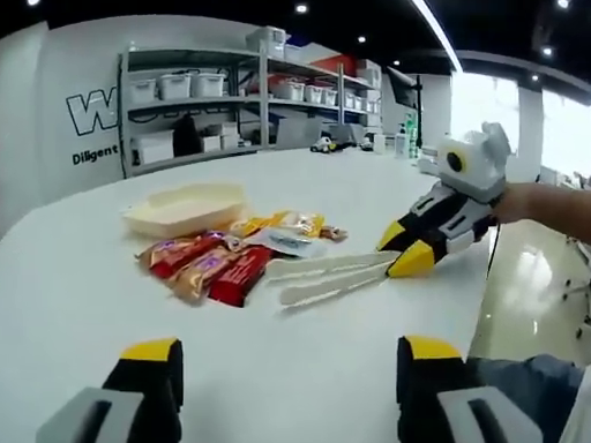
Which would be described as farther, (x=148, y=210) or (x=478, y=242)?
(x=148, y=210)

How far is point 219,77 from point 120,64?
1181mm

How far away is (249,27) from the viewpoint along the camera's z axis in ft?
8.39

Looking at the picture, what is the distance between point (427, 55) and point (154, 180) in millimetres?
5500

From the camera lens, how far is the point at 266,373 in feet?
0.42

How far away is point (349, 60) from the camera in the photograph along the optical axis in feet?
13.16

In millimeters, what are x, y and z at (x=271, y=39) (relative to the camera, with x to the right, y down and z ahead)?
(-263, -2176, 2307)

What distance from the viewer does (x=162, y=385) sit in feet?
0.21

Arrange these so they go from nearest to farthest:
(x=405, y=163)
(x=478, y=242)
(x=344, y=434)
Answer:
1. (x=344, y=434)
2. (x=478, y=242)
3. (x=405, y=163)

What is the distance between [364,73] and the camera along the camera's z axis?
4002 millimetres

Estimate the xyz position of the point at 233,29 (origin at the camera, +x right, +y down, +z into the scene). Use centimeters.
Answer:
(-79.0, -257.1, 241.6)

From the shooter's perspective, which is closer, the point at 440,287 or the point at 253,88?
the point at 440,287

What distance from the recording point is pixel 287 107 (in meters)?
3.15

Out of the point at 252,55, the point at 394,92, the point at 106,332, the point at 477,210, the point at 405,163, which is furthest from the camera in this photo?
the point at 252,55

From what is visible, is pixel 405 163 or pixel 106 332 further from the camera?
pixel 405 163

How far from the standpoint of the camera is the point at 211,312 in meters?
0.18

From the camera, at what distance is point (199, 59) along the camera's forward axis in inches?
83.27

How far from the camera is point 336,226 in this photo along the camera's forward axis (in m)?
0.34

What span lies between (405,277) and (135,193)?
2.359 feet

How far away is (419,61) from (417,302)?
5880 mm

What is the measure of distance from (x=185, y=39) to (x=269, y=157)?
2337 millimetres

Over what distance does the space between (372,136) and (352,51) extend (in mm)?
3696

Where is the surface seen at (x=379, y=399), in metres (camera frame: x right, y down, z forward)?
(0.049, 0.101, 0.106)
